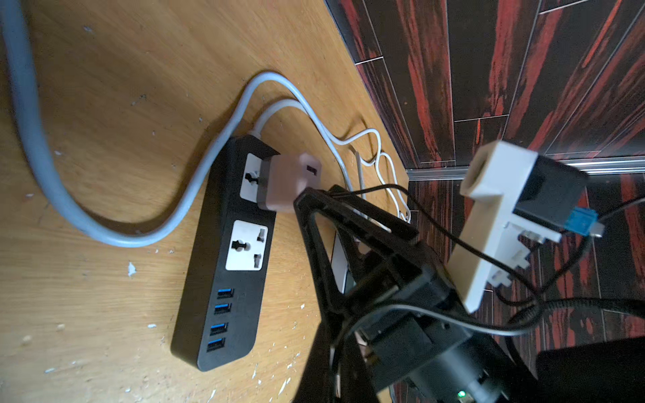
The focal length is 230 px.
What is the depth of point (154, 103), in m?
0.148
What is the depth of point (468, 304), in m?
0.119
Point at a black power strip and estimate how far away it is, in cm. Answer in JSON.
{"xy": [218, 316], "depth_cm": 15.7}
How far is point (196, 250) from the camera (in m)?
0.169
